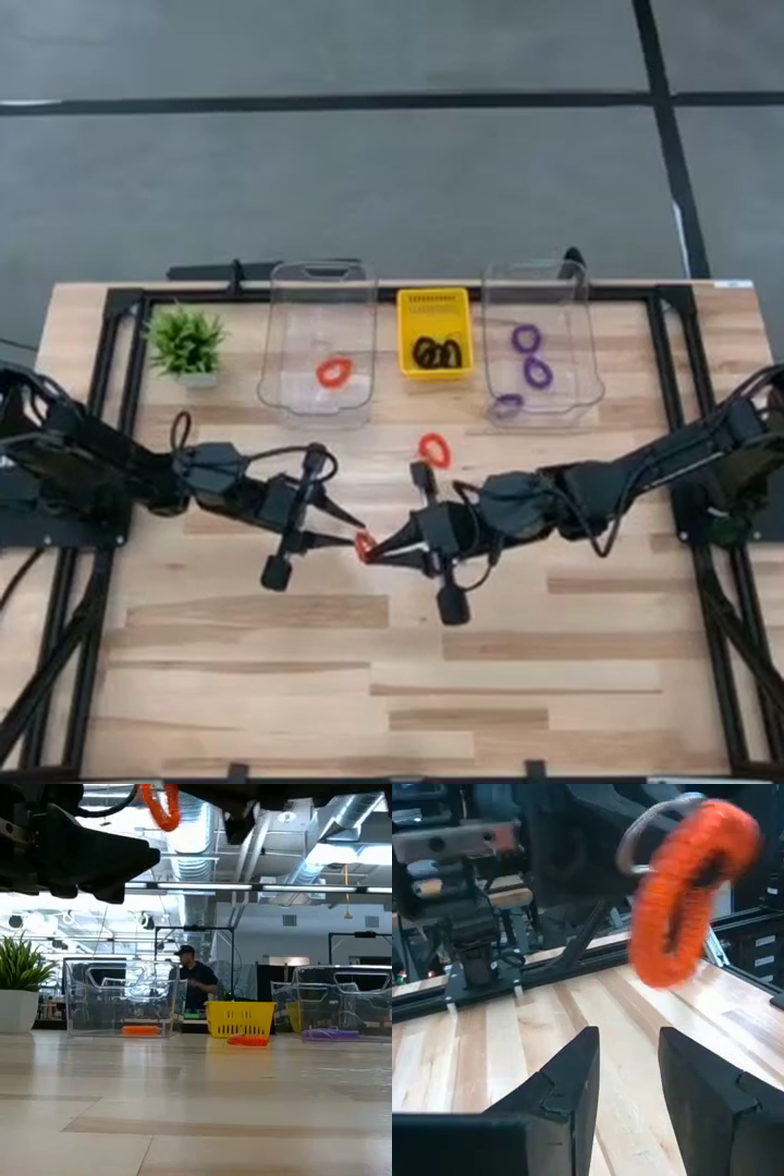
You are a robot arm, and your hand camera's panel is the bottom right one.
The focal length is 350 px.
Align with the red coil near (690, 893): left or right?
right

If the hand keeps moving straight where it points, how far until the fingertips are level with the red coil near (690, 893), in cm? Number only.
0.9

